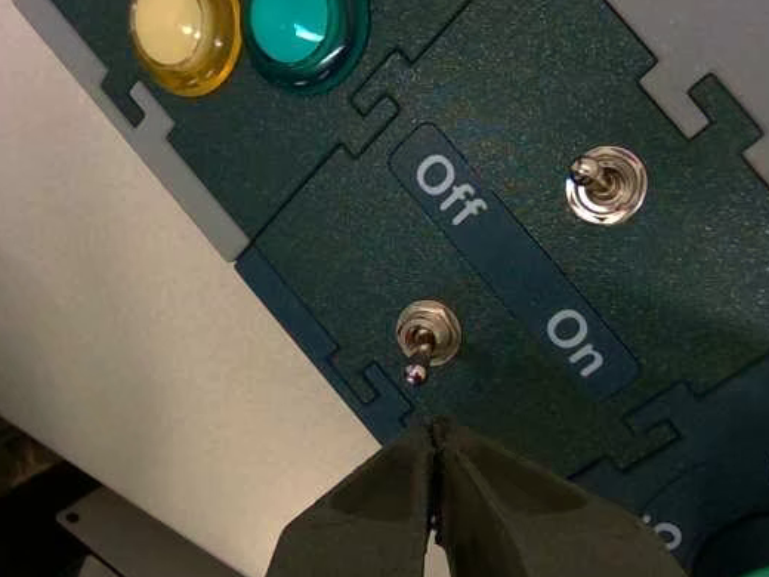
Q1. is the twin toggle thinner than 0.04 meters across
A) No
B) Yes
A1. B) Yes

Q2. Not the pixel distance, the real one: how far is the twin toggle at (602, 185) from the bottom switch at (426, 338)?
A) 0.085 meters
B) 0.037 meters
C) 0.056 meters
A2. C) 0.056 meters

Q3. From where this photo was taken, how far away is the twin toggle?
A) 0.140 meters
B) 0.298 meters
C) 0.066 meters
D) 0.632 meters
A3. A) 0.140 meters

